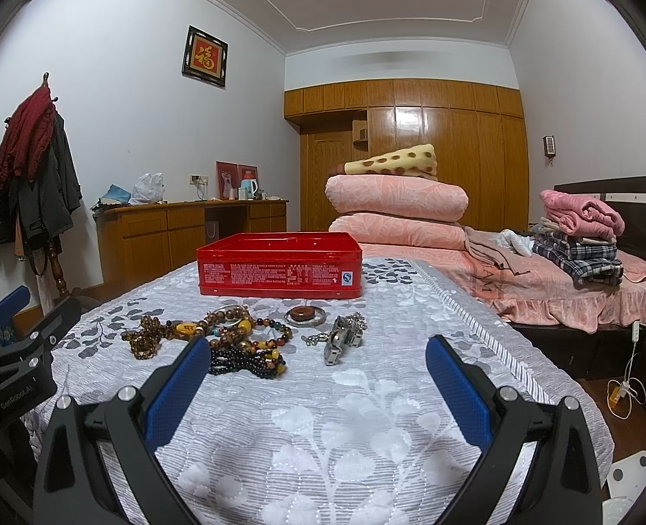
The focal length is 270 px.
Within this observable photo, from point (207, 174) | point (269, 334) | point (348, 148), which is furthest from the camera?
point (348, 148)

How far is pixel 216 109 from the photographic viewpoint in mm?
2398

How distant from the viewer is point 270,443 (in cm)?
12.2

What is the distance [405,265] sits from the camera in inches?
22.46

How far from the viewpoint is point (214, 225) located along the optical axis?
6.918 ft

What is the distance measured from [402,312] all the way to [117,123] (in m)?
2.329

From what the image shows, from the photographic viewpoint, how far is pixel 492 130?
268.6cm

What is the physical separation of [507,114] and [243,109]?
354.5 centimetres

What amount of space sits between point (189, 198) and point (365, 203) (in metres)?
1.905

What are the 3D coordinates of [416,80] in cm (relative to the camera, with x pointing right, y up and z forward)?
(132.4, 255.3, 288.6)

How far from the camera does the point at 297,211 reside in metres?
4.366

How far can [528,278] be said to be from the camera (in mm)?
746

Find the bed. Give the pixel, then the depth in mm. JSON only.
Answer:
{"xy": [361, 413], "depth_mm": 149}

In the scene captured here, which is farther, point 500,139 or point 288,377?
point 500,139

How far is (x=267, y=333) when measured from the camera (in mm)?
267

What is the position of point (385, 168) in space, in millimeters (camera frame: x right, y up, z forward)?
(286, 432, 1139)

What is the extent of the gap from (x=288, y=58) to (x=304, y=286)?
464.8 cm

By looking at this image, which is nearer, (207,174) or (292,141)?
(207,174)
